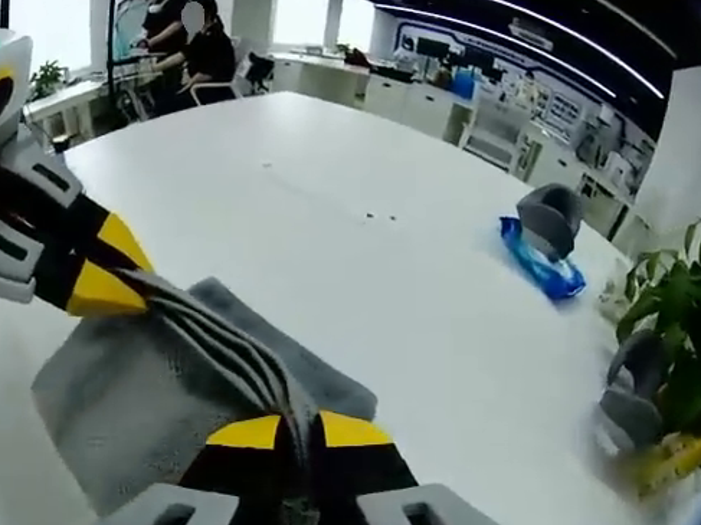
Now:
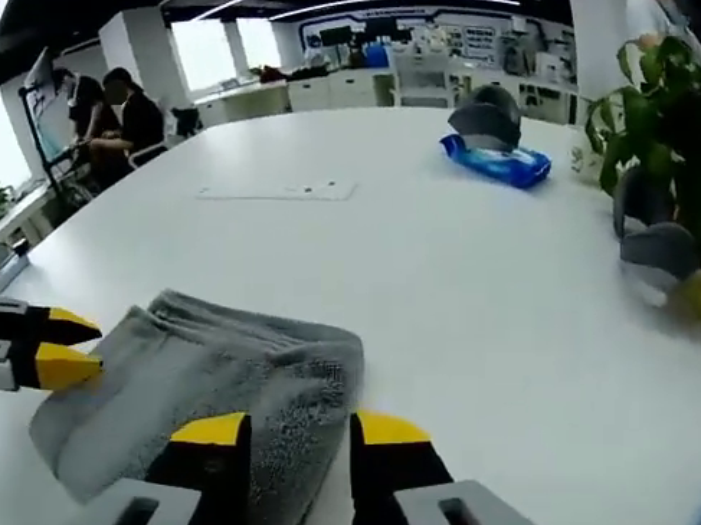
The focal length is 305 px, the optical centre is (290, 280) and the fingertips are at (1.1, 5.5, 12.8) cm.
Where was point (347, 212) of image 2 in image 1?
[390, 253]
